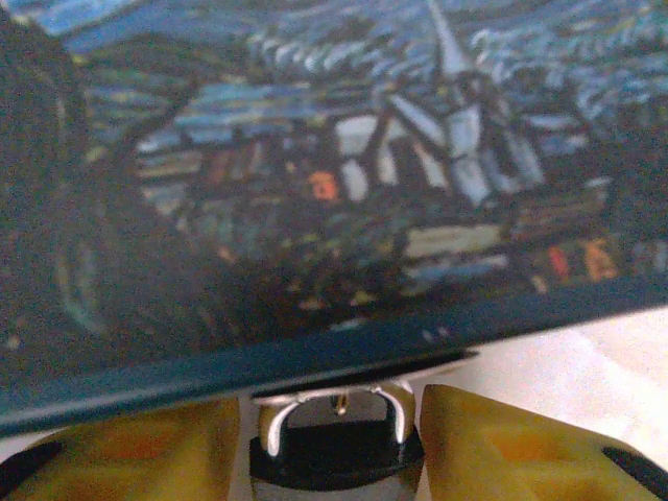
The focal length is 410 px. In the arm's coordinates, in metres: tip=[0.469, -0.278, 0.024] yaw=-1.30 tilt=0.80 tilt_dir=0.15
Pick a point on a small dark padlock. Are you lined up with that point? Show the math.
Small dark padlock: pixel (358, 459)
Where the gripper would land, going straight down: (330, 403)
Offset right in the picture ≈ 0.003 m
Offset up in the picture ≈ -0.009 m
Picture right, in the arm's axes = (cos(yaw), sin(yaw)) = (cos(-1.30), sin(-1.30)) = (0.267, -0.964)
Picture up, in the arm's axes = (-sin(yaw), cos(yaw)) = (0.964, 0.267)
Move = offset right * picture right + offset up * picture up = 0.003 * (0.267, -0.964) + (-0.009) * (0.964, 0.267) = (-0.008, -0.005) m
Target = tip + move = (0.469, -0.278) + (-0.008, -0.005) = (0.461, -0.283) m
Length of the move = sqrt((-0.008)^2 + (-0.005)^2) = 0.009 m
Lined up (within 0.02 m)? 0.009 < 0.02, so yes
